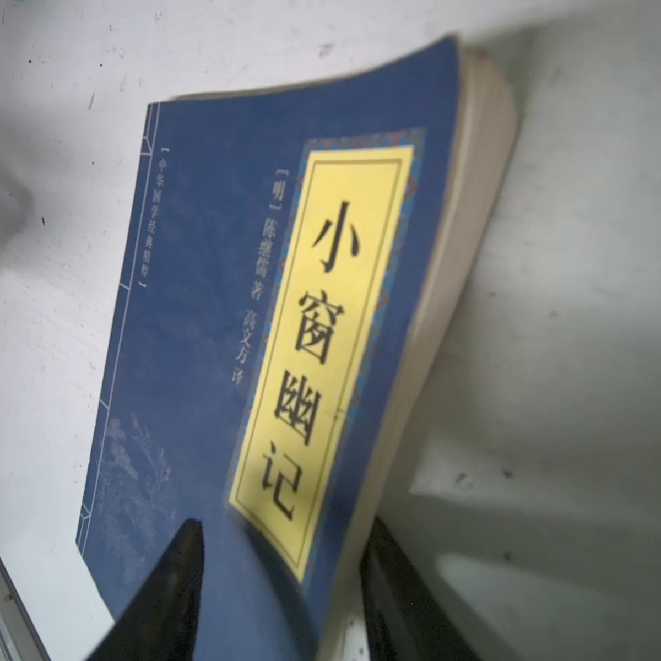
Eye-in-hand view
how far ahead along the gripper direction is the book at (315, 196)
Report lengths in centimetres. 3.0 cm
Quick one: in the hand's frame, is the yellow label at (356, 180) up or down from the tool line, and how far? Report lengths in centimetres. 7.7 cm up
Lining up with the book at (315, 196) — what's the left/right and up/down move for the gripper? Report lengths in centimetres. 0.9 cm right; 7.3 cm up
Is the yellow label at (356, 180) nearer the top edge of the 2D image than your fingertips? yes
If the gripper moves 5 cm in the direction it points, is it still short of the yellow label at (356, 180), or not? no
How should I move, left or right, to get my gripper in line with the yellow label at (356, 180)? right
